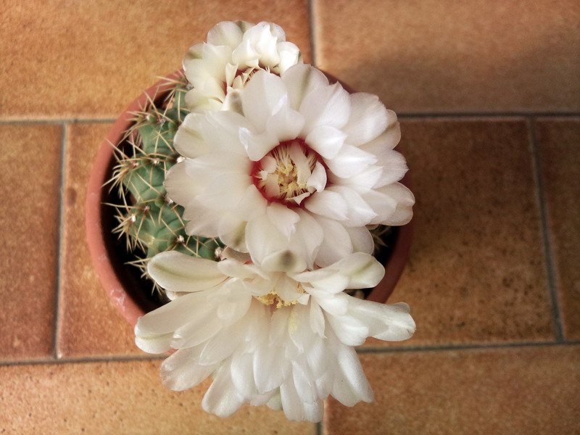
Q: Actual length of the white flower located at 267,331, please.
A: 9.0 centimetres.
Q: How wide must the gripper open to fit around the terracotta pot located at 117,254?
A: 13.7 centimetres.
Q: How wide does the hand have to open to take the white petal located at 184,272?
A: 1.2 centimetres.
